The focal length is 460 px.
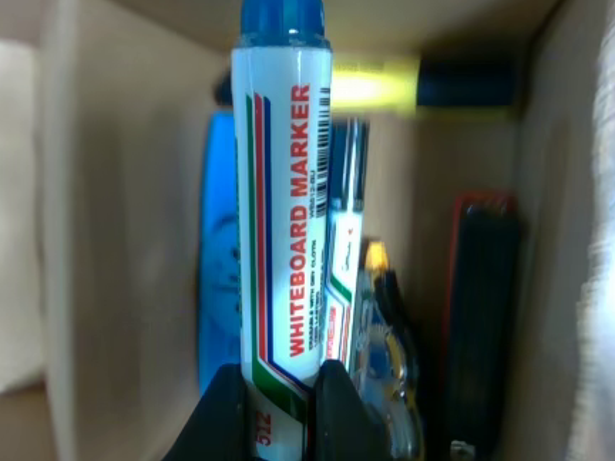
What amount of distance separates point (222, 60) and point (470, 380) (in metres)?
0.171

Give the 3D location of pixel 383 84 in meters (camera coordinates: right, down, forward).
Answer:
(0.029, -0.056, 0.180)

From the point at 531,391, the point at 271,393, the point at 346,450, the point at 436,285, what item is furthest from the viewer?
the point at 436,285

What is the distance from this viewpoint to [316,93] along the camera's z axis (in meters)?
0.071

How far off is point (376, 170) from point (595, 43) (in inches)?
4.26

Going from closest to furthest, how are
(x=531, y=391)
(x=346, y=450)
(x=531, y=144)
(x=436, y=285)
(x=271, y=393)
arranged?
(x=346, y=450)
(x=271, y=393)
(x=531, y=391)
(x=531, y=144)
(x=436, y=285)

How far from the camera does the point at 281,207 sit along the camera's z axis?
0.073 m

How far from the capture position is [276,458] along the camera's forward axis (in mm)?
84

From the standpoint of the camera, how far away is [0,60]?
0.223m

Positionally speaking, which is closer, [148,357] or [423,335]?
[148,357]

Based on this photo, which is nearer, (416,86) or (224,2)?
(224,2)

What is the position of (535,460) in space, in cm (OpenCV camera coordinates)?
(6.0, 6.0, 12.6)

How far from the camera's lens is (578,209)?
0.356ft

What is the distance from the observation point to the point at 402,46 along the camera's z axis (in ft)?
0.592

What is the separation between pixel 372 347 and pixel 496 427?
0.170 ft

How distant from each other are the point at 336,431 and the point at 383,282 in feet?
0.437

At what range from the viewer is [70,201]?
0.135 m

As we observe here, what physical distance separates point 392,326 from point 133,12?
0.149 meters

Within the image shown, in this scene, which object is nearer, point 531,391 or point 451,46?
point 531,391

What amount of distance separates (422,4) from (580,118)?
0.192ft

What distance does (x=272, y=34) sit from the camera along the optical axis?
67mm

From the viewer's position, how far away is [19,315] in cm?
24.7

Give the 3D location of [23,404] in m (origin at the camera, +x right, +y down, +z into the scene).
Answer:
(-0.158, 0.097, 0.245)
